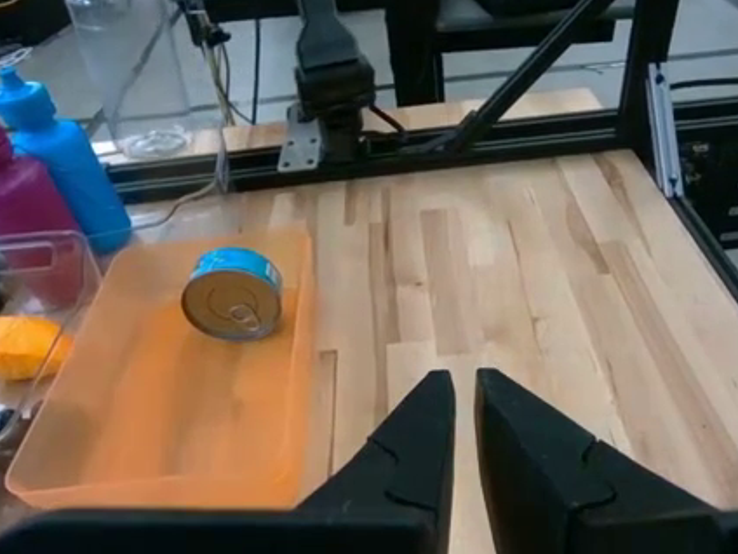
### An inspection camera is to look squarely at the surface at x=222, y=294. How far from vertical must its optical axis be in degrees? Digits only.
88

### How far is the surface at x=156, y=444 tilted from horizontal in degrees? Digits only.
2

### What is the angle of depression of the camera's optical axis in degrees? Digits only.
42

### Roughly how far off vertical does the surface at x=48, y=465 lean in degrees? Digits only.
1

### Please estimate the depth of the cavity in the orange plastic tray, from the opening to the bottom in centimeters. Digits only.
6.4

